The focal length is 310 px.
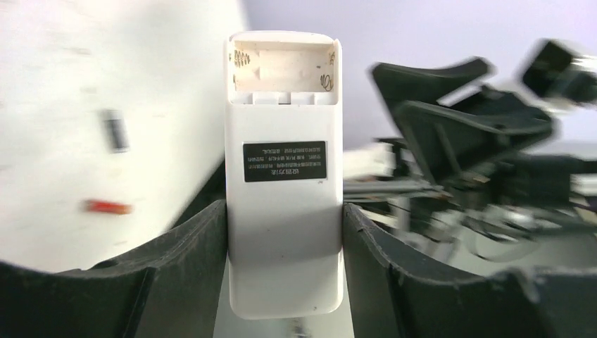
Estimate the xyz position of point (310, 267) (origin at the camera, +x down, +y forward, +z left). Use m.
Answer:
(0.042, 0.134, -0.006)

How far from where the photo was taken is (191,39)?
1.315 feet

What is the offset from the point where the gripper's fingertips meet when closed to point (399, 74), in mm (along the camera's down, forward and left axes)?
(-100, 109, -93)

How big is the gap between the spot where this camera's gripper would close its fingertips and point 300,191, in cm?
2.2

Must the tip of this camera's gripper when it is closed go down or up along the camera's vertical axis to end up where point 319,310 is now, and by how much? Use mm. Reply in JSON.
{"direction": "down", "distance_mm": 45}

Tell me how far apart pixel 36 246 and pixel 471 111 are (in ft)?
1.25

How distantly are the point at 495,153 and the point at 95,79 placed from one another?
0.34 meters

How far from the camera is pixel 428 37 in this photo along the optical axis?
23.76 inches

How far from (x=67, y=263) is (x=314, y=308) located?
0.743 ft

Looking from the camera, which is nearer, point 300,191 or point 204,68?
point 300,191

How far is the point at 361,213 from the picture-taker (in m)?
0.12

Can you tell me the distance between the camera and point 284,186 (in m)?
0.13

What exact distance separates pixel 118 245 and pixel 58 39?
18.6 cm

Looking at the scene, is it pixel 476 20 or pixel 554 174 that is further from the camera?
pixel 476 20

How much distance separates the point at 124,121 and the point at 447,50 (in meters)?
0.60

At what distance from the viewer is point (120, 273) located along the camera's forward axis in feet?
0.20

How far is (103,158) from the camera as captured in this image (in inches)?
10.96

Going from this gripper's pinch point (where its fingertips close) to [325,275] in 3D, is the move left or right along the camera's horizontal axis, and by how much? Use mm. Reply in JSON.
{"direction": "right", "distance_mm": 18}

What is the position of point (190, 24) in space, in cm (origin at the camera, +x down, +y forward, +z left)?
(-19.6, 39.9, 14.0)

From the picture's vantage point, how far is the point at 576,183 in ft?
0.89

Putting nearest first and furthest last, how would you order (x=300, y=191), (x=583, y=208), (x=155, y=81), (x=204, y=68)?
(x=300, y=191)
(x=583, y=208)
(x=155, y=81)
(x=204, y=68)

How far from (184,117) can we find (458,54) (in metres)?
0.55

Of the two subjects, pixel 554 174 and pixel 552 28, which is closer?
pixel 554 174

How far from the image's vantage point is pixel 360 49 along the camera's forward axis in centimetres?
65.1

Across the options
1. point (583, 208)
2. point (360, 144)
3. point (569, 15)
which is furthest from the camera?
point (360, 144)

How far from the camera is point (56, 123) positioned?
9.44 inches

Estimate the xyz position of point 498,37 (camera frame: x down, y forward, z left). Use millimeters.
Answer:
(-258, 575, -386)
